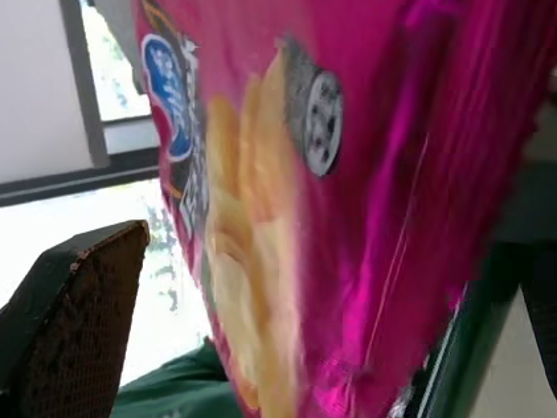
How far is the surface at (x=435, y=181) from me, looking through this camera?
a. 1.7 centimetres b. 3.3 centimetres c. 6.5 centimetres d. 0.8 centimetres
c
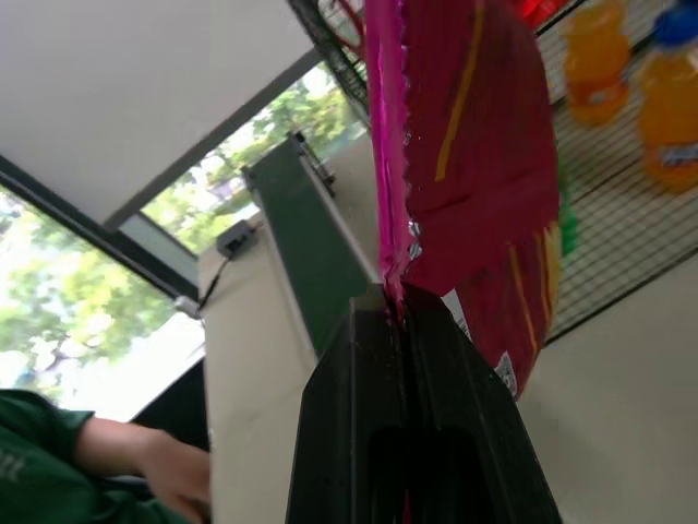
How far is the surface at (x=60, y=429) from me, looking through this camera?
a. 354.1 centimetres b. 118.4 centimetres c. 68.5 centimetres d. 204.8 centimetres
c
